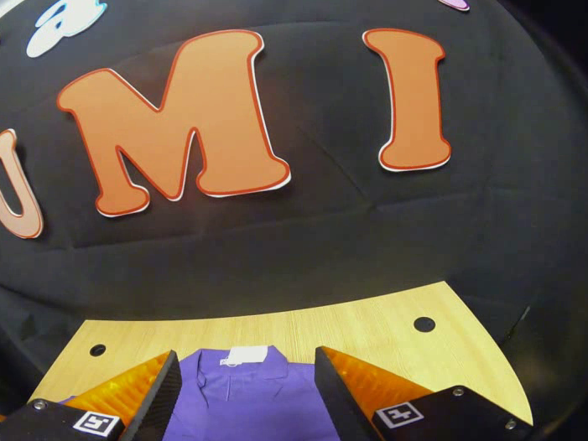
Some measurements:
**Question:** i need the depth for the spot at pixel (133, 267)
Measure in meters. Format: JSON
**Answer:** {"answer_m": 0.498}

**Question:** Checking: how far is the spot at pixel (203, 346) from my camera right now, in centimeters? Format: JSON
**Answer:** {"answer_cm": 53.8}

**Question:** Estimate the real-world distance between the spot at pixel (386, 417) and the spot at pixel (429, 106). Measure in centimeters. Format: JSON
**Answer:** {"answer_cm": 47.7}

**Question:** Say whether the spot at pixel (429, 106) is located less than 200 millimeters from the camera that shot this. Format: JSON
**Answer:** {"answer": false}

